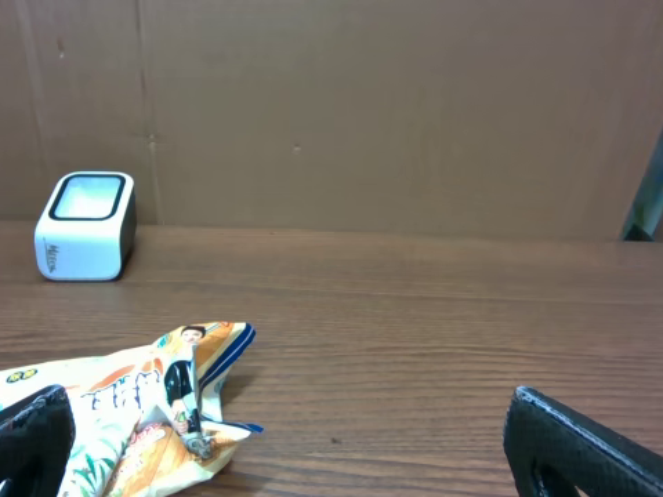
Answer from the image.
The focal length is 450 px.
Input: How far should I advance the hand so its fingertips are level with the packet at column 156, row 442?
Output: 12.0 centimetres forward.
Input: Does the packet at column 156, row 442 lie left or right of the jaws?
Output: Pretty sure it's left.
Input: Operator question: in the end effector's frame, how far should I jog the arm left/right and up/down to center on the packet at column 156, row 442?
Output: Move 7.7 centimetres left and 14.4 centimetres down.
